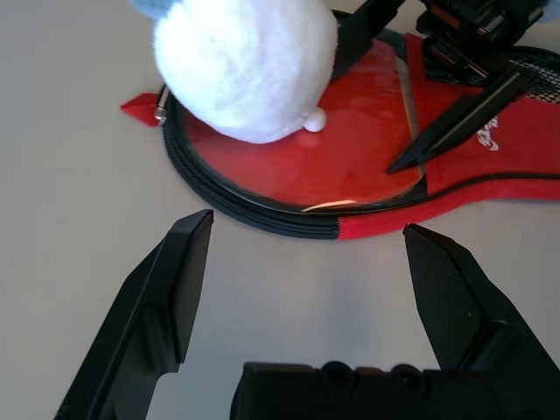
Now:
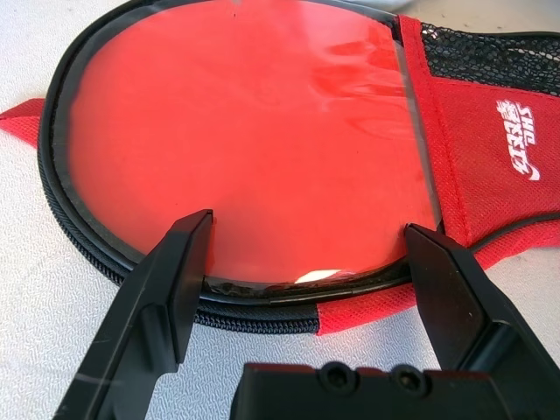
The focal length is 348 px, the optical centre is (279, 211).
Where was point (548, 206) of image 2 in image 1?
[504, 172]
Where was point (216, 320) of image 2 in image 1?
[279, 228]
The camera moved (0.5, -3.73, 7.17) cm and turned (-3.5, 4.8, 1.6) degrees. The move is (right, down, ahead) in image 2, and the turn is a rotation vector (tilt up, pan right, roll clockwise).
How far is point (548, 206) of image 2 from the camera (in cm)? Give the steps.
Match in image 1: (504, 172)
Lens distortion: small
Without the rotation = (504, 172) rotated by (3.5, -4.8, -1.6) degrees = (465, 147)
Shift in x = 465 - 548 = -83 px
Pixels from centre = 465 - 279 = 186 px
Depth = (focal length * move right - pixels from centre * move ahead) / shift = (348 * 0.5 - 186 * 7.17) / (-83) = (174 - 1333.62) / (-83) = -1159.62 / (-83) = 14.0 cm
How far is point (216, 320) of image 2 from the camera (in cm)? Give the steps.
Match in image 1: (279, 228)
Lens distortion: small
Without the rotation = (279, 228) rotated by (3.5, -4.8, -1.6) degrees = (250, 207)
Shift in y = 207 - 320 = -113 px
Pixels from centre = 207 - 211 = -4 px
Depth = (focal length * move down - pixels from centre * move ahead) / shift = (348 * (-3.73) - (-4) * 7.17) / (-113) = (-1298.04 - (-28.68)) / (-113) = -1269.36 / (-113) = 11.2 cm
